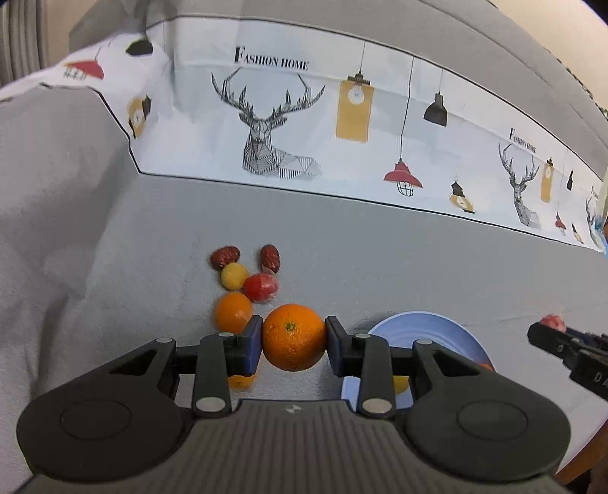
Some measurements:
[request] From the camera's point of view, which is nearer: the orange seen at (293, 336) or the surface at (250, 227)?
[reply] The orange seen at (293, 336)
[request] From the camera's point of view, which is nearer: the surface at (512, 287) or the blue plate seen at (429, 326)?
[reply] The blue plate seen at (429, 326)
[request] From the camera's point of view, which is nearer: the surface at (308, 182) or the grey cloth seen at (380, 258)?
[reply] The grey cloth seen at (380, 258)
[request] From the camera's point of view, which is nearer: the surface at (435, 402) or the surface at (295, 106)?
[reply] The surface at (435, 402)
[request] In the actual world, the blue plate seen at (429, 326) is how far from the grey cloth seen at (380, 258) (mm)? No need to be exact.
[reply] 110 mm
[request] What's the z-distance of the surface at (218, 156) from the camera (mm)? No need to be exact.
[reply] 404 mm
